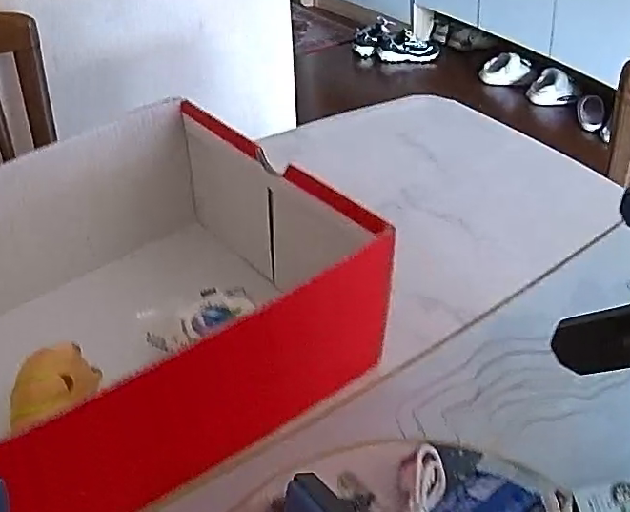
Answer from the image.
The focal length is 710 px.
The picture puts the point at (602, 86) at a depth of 2.294 m.
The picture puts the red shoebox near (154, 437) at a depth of 0.325 m.
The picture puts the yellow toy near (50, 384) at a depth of 0.364 m.
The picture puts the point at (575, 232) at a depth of 0.573 m.
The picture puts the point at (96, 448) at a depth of 0.300 m.
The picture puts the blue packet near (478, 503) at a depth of 0.346 m.
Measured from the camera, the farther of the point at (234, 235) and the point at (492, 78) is the point at (492, 78).
